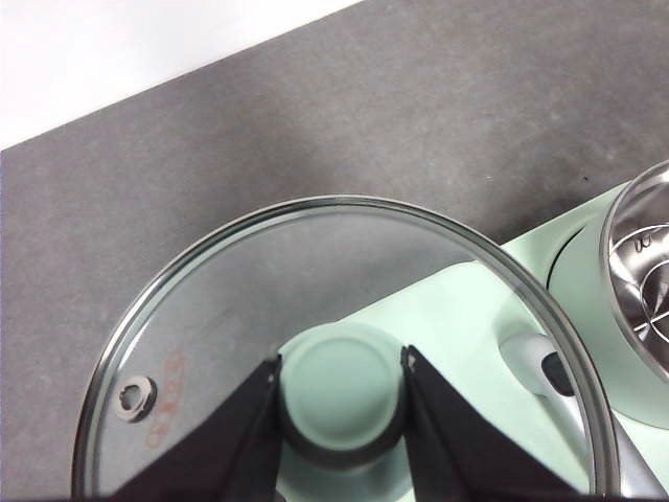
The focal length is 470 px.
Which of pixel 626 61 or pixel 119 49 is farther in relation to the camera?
pixel 626 61

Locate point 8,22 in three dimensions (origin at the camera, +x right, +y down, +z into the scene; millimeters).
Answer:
(-248, -171, 351)

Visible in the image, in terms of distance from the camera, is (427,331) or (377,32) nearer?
(427,331)

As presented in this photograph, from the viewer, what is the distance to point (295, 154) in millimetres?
450

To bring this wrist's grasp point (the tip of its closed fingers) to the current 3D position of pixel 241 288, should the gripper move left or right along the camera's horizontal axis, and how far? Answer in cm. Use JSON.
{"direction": "left", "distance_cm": 3.9}

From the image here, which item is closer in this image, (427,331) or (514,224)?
(427,331)

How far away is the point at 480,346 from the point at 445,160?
0.676 ft

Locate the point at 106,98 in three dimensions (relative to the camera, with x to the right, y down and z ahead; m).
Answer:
(-0.229, -0.148, 0.463)

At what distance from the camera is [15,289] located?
40.9cm

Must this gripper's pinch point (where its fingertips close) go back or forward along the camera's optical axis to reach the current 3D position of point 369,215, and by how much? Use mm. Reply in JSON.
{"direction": "forward", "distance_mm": 49}

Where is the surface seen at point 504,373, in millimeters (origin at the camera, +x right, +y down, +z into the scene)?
(99, 75, 291)

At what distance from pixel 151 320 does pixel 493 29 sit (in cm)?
47.6

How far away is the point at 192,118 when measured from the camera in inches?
18.33

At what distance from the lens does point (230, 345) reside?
0.589 feet

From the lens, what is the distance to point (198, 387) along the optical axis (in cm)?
16.9

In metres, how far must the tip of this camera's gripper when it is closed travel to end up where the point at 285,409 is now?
0.026

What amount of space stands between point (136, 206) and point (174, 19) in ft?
0.557

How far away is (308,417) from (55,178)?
0.445 metres

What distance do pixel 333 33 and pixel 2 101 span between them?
1.030 ft

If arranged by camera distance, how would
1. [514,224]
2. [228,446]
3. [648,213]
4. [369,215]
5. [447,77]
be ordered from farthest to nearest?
1. [447,77]
2. [514,224]
3. [648,213]
4. [369,215]
5. [228,446]

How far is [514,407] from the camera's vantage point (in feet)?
0.933

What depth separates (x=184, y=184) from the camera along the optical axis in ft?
1.446

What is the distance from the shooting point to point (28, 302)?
40.5 cm

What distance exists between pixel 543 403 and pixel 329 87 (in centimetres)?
34.5

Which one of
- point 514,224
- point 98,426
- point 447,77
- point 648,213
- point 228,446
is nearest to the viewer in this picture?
point 228,446

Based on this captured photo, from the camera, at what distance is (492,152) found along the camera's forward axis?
446 mm

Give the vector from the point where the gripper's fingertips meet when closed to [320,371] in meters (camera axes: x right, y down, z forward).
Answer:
(-0.006, -0.003, -0.020)
